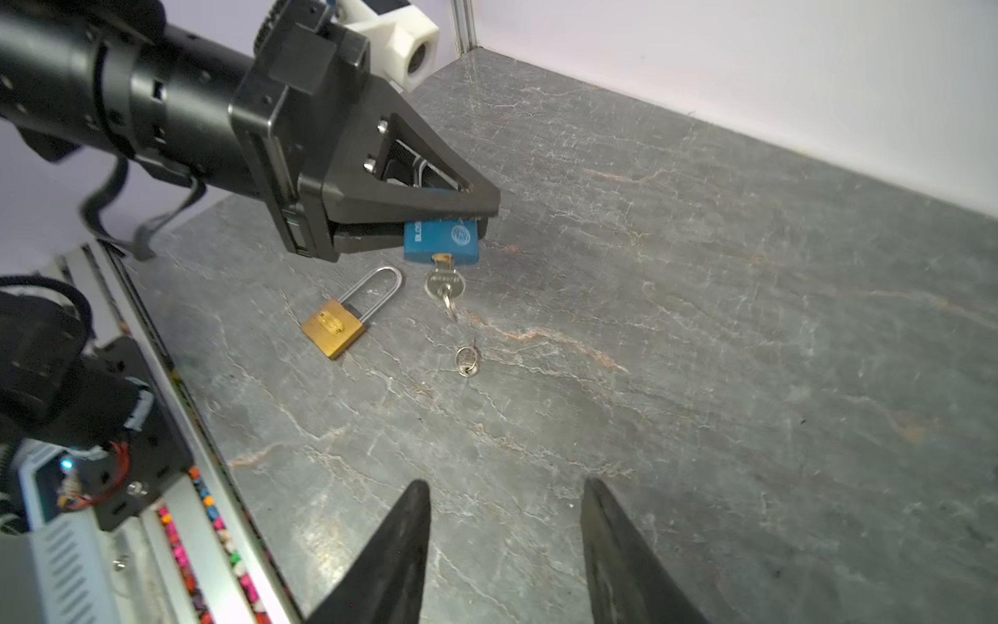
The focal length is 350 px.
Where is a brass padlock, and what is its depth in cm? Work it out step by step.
Pixel: (334, 328)
Edge pixels: (315, 343), (400, 271)
Size in pixels = sqrt((400 - 315)^2 + (343 - 271)^2) = 111 px
Physical size: about 11.7 cm
Depth = focal length * physical size / size in pixels = 350 * 11.7 / 111 = 36.9 cm
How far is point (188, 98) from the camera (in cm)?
13.5
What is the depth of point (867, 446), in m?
0.278
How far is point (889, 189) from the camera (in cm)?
42.4
